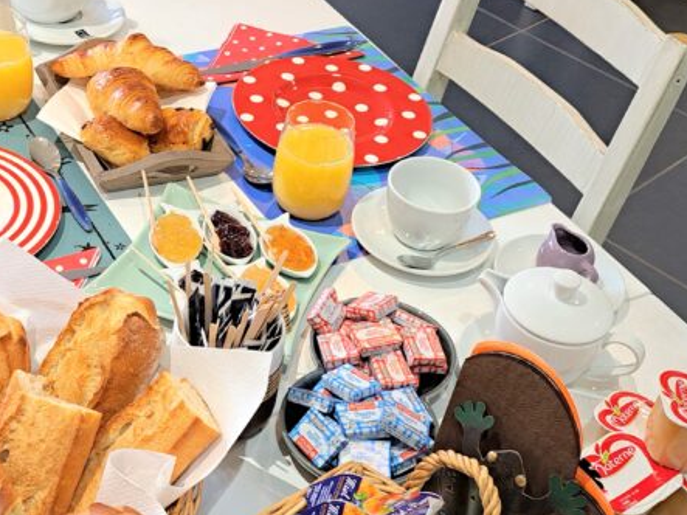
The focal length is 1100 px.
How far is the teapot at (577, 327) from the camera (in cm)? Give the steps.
Edges: (502, 284), (639, 367)
Physical size ≈ 13.3 cm
Size in pixels = √((639 − 502)² + (367 − 284)²) = 160 px
Distance from the camera = focal length × physical size ÷ size in pixels = 1100 × 13.3 ÷ 160 = 91.4 cm
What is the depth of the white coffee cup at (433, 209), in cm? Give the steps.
Edges: (385, 195), (481, 195)
Physical size ≈ 9.0 cm
Size in pixels = 481 − 385 = 96 px
Distance from the camera = focal length × physical size ÷ size in pixels = 1100 × 9.0 ÷ 96 = 103.1 cm
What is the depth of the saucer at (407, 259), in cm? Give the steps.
Edges: (349, 218), (492, 250)
Physical size ≈ 14.0 cm
Size in pixels = √((492 − 349)² + (250 − 218)²) = 147 px
Distance from the camera = focal length × physical size ÷ size in pixels = 1100 × 14.0 ÷ 147 = 104.8 cm
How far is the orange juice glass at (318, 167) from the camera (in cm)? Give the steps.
Edges: (323, 100), (306, 220)
Physical size ≈ 11.6 cm
Size in pixels = √((323 − 306)² + (220 − 100)²) = 121 px
Distance from the camera = focal length × physical size ÷ size in pixels = 1100 × 11.6 ÷ 121 = 105.5 cm
